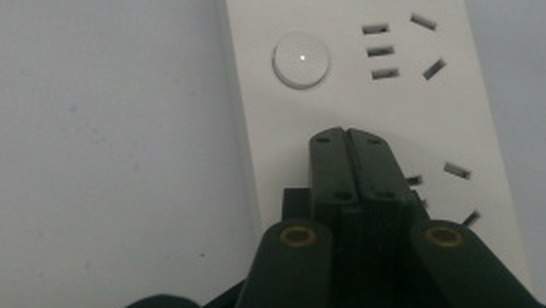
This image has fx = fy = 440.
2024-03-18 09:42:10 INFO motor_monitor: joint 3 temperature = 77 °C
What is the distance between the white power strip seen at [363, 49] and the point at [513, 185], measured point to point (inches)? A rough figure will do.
3
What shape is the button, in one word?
Round
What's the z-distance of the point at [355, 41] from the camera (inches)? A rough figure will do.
5
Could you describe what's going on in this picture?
A dark gripper with its two fingers closed together is held over a white power strip. The strip has a round white button and several slots for plugs. It rests on a plain, pale surface.
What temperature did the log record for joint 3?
The log recorded 77 °C for joint 3.
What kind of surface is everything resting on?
It's a plain, pale grey or white surface.
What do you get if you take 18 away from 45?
You get 27.
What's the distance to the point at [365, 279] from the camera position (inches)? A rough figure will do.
3
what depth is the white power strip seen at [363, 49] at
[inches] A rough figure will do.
5
